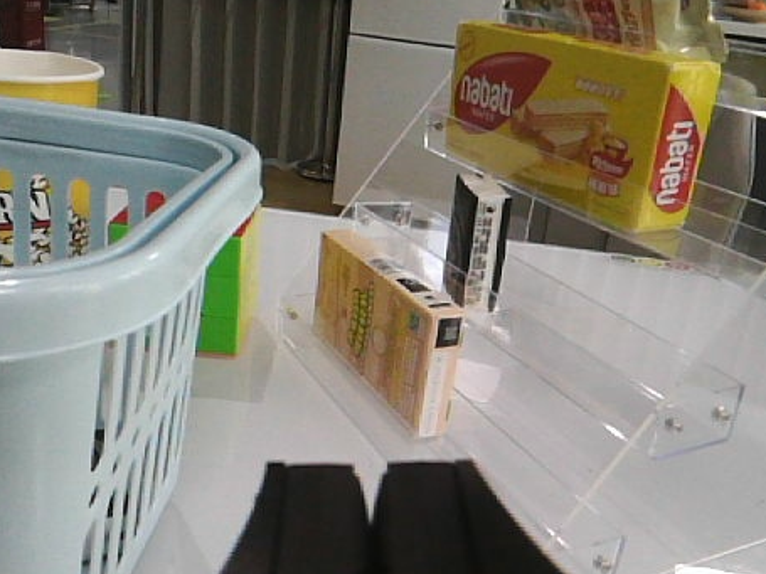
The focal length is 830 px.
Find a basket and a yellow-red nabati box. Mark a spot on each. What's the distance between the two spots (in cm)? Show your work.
Basket: pixel (10, 352), depth ~ 20.5 cm
Yellow-red nabati box: pixel (598, 125), depth ~ 46.7 cm
Difference across the image ~ 24.7 cm
Depth difference = 46.7 - 20.5 = 26.2 cm
Straight-line distance = sqrt(difference across the image**2 + depth difference**2) = sqrt(24.7**2 + 26.2**2) = 36.0 cm
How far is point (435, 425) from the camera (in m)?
0.503
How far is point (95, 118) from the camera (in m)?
0.399
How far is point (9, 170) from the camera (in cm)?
40.6
